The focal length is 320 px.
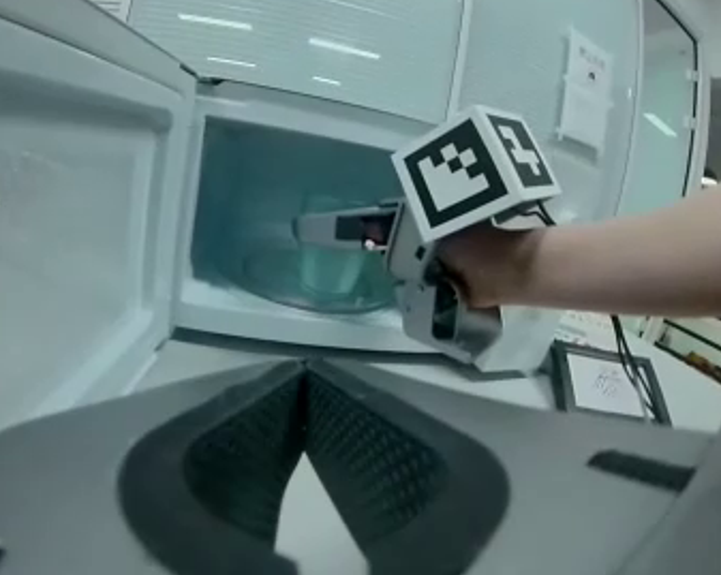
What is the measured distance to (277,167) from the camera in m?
0.493

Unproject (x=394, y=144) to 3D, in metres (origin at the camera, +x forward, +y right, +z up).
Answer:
(0.275, 0.034, 0.128)

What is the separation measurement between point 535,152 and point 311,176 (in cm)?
38.8

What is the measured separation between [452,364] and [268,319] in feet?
0.727

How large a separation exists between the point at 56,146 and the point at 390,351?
354mm

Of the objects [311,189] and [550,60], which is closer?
[311,189]

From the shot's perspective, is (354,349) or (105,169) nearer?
(105,169)

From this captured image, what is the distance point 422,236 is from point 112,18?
0.204 meters

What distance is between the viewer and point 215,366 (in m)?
0.282

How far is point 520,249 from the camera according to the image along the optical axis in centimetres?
20.8

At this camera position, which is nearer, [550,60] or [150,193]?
[150,193]

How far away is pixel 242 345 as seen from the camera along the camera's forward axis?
0.325m

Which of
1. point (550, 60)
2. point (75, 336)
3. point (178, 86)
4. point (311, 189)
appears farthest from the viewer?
point (550, 60)

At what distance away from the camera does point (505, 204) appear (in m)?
0.171

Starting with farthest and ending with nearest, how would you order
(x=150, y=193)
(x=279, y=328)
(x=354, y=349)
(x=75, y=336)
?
1. (x=354, y=349)
2. (x=279, y=328)
3. (x=150, y=193)
4. (x=75, y=336)

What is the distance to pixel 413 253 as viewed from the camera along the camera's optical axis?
211mm

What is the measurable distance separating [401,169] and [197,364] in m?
0.241

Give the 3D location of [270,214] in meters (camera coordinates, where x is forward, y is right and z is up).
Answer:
(0.521, -0.151, 0.121)

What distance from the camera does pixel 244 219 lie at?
506 mm

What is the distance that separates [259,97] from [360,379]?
236 millimetres

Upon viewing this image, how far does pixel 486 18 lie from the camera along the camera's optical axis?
86.1cm

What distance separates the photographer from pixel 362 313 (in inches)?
14.37

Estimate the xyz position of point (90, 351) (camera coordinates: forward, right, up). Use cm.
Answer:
(16.2, -16.2, -4.9)
